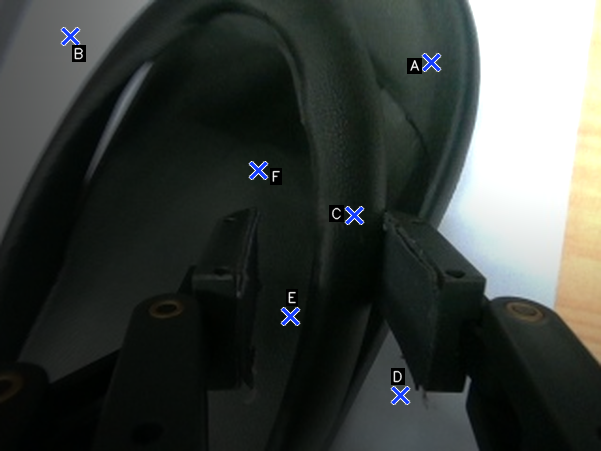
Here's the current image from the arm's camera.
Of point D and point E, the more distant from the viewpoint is point D.
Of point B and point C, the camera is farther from point B.
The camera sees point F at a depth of 12.8 centimetres.
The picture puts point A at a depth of 14.1 centimetres.
